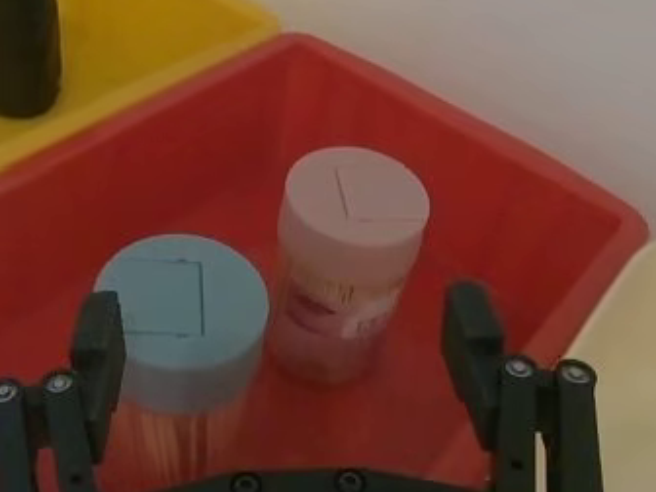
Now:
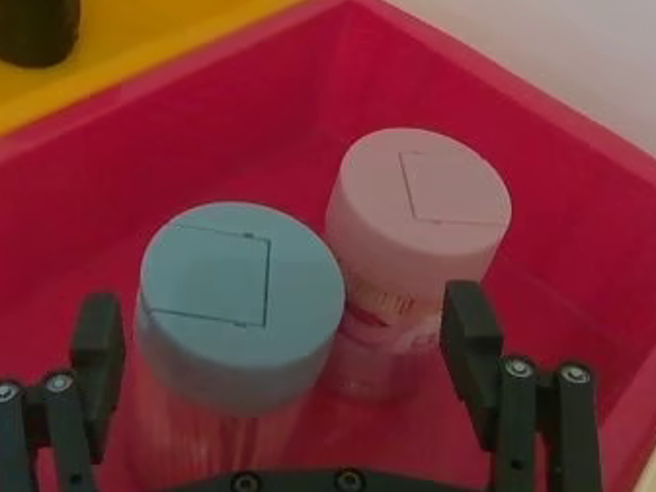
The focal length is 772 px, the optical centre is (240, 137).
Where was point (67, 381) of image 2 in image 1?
on the gripper
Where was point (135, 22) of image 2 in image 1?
[111, 73]
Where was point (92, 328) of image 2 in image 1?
on the gripper
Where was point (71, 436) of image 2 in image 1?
on the gripper
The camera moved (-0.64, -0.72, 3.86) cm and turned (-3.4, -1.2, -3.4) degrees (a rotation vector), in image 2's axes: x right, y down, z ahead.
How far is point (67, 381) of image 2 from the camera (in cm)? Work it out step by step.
In image 1: it moves with the camera, so can't triangulate
Depth: about 14.5 cm
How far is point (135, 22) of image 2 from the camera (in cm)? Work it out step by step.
In image 1: (111, 73)
Lens distortion: small
With the camera's turn undone = (111, 73) rotated by (3.4, 1.2, 3.4) degrees = (132, 20)
Parallax in x = 132 - 135 = -3 px, too small to triangulate
Depth: about 35.9 cm
